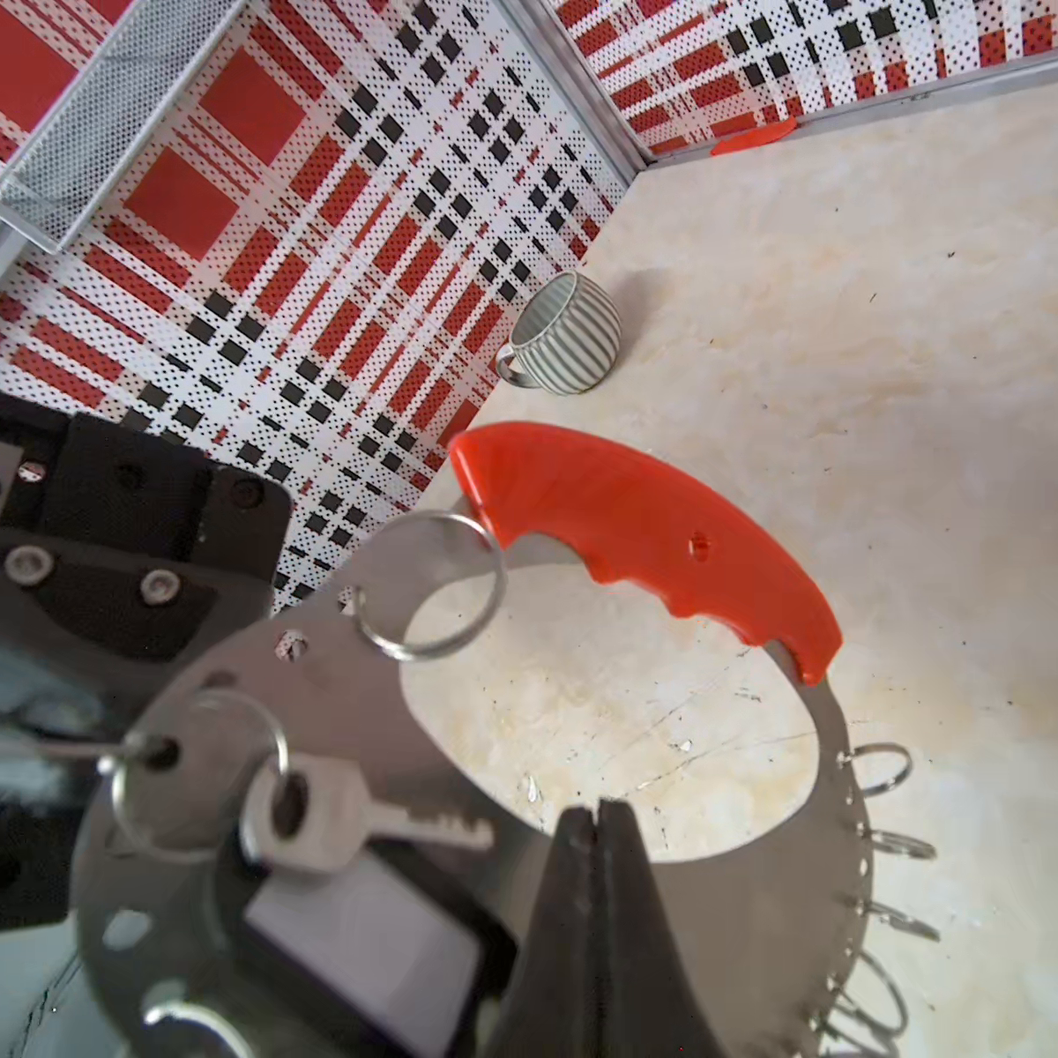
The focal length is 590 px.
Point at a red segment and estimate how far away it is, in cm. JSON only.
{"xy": [175, 200], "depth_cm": 57.7}
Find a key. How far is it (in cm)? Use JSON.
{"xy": [311, 821], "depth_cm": 7.2}
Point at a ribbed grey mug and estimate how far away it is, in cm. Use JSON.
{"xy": [558, 354], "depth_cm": 53.2}
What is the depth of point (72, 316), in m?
0.56
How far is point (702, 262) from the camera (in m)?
0.56
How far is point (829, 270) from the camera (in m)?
0.44
